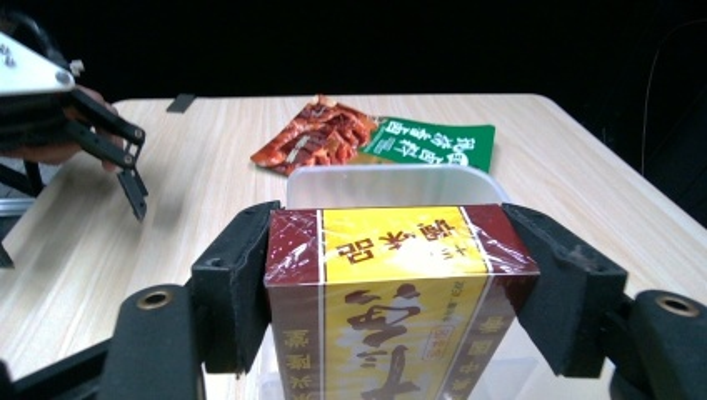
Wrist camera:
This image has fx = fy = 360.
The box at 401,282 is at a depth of 75 mm.
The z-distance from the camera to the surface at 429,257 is 79 mm.
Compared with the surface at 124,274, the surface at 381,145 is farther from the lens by 124 mm.
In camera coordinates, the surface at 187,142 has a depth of 396 mm.
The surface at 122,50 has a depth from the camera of 816 mm.
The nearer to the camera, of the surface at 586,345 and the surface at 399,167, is the surface at 586,345.
